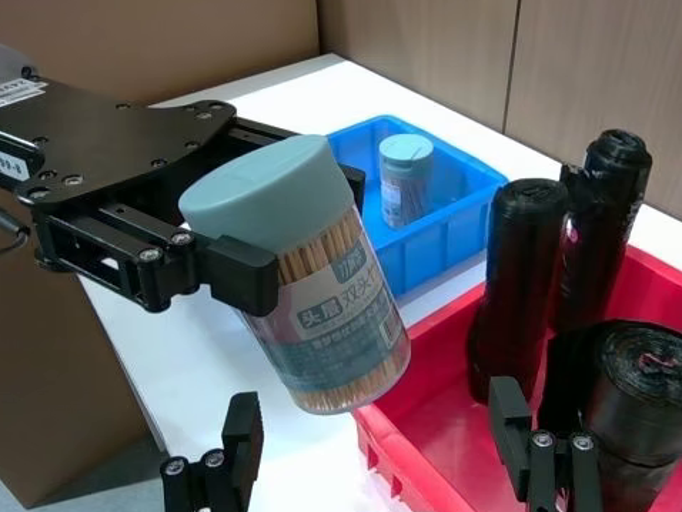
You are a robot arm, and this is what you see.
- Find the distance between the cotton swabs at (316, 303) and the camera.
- 6.5 in
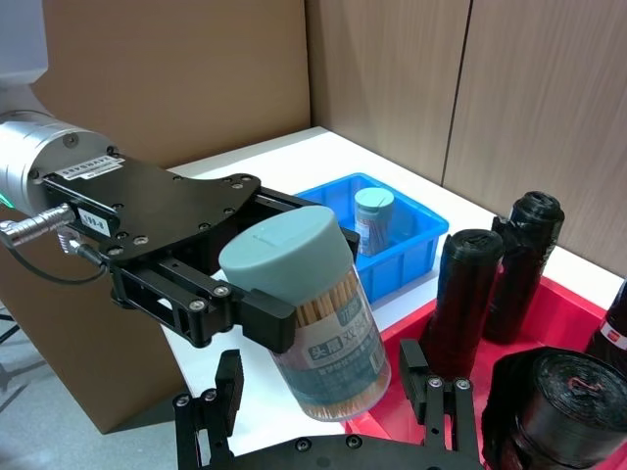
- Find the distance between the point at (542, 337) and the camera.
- 15.4 in
